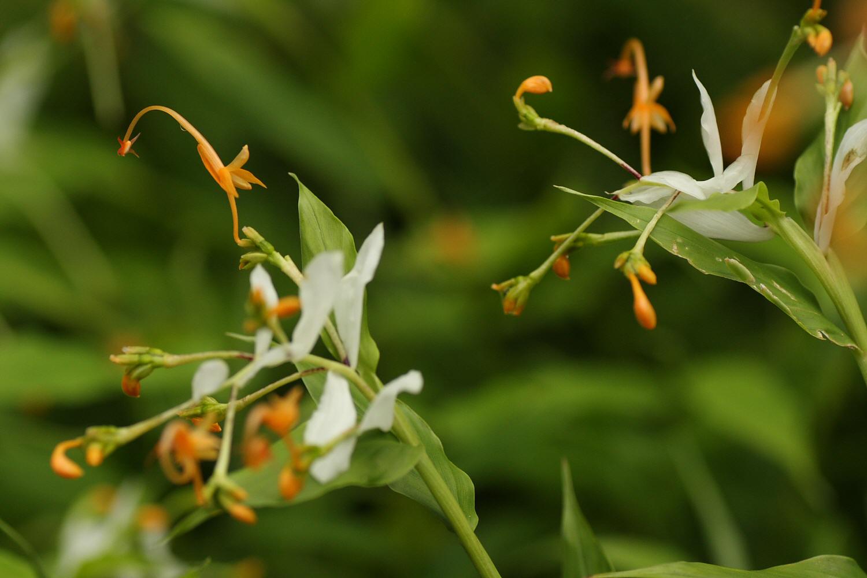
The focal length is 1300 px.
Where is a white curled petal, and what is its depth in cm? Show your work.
Location: (723, 225)
Endpoints: (669, 215), (773, 235)
Size in the image = sqrt((773 - 669)^2 + (235 - 215)^2) = 106 px
Real size ≈ 2.4 cm
Depth = focal length * real size / size in the image = 1300 * 2.4 / 106 = 29.4 cm
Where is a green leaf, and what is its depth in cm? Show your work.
Location: (341, 239)
Endpoints: (295, 177), (471, 525)
Size in the image = sqrt((471 - 295)^2 + (525 - 177)^2) = 390 px
Real size ≈ 8.8 cm
Depth = focal length * real size / size in the image = 1300 * 8.8 / 390 = 29.3 cm
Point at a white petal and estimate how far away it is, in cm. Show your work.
Location: (356, 293)
Endpoints: (349, 365), (381, 223)
Size in the image = sqrt((381 - 349)^2 + (365 - 223)^2) = 146 px
Real size ≈ 3.0 cm
Depth = focal length * real size / size in the image = 1300 * 3.0 / 146 = 26.7 cm
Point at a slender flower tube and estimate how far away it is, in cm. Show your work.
Location: (209, 160)
Endpoints: (133, 117), (265, 186)
Size in the image = sqrt((265 - 133)^2 + (186 - 117)^2) = 149 px
Real size ≈ 3.4 cm
Depth = focal length * real size / size in the image = 1300 * 3.4 / 149 = 29.7 cm
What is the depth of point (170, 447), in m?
0.252
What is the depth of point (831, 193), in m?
0.289
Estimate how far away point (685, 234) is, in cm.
29.0
